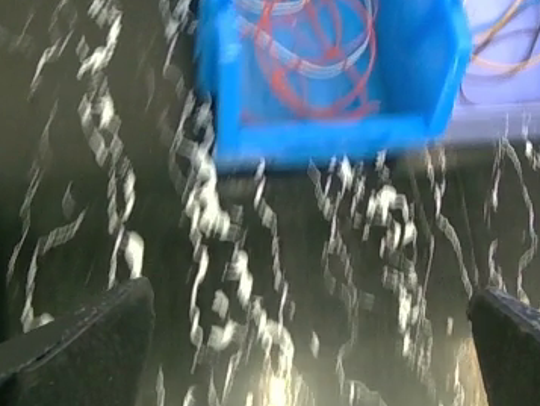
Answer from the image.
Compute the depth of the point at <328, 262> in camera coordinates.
41.4 cm
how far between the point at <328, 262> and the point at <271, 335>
6.5 cm
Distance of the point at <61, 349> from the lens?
9.6 cm
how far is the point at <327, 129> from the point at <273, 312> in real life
12.8 cm
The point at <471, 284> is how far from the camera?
42.9 cm
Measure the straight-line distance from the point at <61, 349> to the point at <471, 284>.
38.2 cm
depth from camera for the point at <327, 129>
37.6 cm
